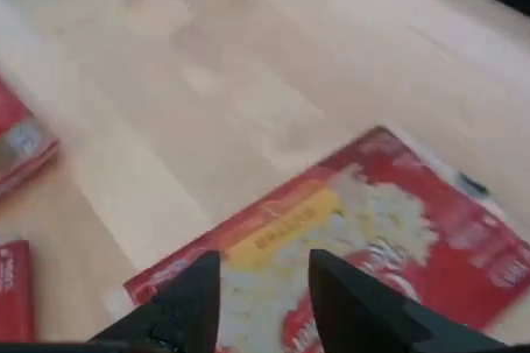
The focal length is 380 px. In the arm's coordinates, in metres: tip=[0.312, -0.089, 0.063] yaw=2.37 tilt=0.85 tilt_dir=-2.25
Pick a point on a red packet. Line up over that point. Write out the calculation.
Red packet: at (377, 240)
Going straight down, the gripper lands at: (266, 307)
Gap right in the picture ~ 0.052 m
Gap up in the picture ~ 0.030 m
Picture right, in the arm's axes = (cos(yaw), sin(yaw)) = (cos(2.37), sin(2.37)) = (-0.717, 0.697)
Picture up, in the arm's axes = (-sin(yaw), cos(yaw)) = (-0.697, -0.717)
Move = gap right * picture right + gap up * picture up = 0.052 * (-0.717, 0.697) + 0.030 * (-0.697, -0.717) = (-0.058, 0.015) m
New position = tip + move = (0.312, -0.089) + (-0.058, 0.015) = (0.254, -0.074) m
Length of the move = sqrt((-0.058)**2 + 0.015**2) = 0.060 m
Lined up before moving (within 0.02 m)? 0.060 >= 0.02, so no
